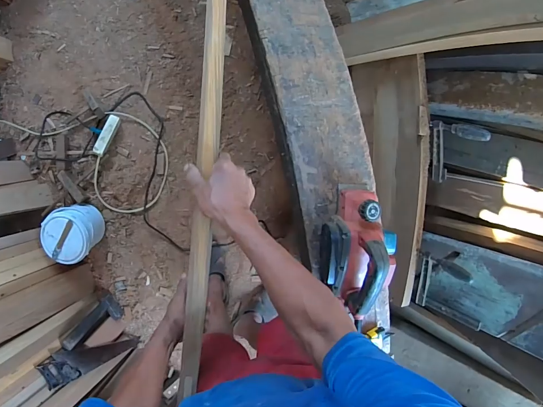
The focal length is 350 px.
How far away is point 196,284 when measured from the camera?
575mm

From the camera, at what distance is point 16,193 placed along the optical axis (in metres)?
0.995

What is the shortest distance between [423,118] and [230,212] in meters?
0.674

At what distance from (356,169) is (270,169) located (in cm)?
59.9

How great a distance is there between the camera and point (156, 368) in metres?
0.525

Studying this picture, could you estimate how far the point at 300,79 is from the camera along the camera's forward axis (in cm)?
70.1

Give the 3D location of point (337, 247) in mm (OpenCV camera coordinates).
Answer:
(131, 85, 677)

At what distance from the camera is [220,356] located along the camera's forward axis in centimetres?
73.1

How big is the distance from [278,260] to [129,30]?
1187 millimetres

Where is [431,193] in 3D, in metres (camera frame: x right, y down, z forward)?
(0.501, -0.026, 1.000)

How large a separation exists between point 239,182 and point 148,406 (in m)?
0.387

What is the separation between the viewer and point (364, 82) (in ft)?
3.638

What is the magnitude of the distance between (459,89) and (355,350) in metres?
0.829

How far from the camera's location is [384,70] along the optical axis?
3.328 feet

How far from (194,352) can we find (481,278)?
0.772 meters

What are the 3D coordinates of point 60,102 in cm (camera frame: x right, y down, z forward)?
(-80.9, -40.2, 114.8)

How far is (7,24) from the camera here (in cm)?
105.3

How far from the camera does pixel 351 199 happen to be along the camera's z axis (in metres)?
0.691
